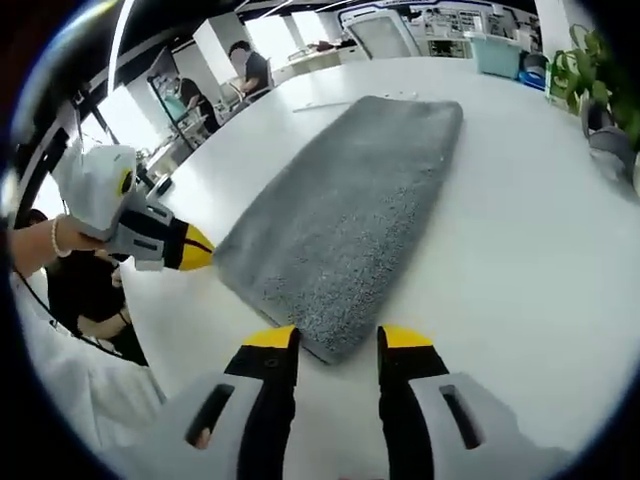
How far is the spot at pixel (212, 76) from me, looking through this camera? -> 279.4 centimetres
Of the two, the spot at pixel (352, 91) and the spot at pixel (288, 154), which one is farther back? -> the spot at pixel (352, 91)
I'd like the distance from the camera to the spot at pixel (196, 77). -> 266.2 centimetres
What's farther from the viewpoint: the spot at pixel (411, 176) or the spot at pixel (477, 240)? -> the spot at pixel (411, 176)
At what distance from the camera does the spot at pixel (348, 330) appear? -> 12.0 centimetres
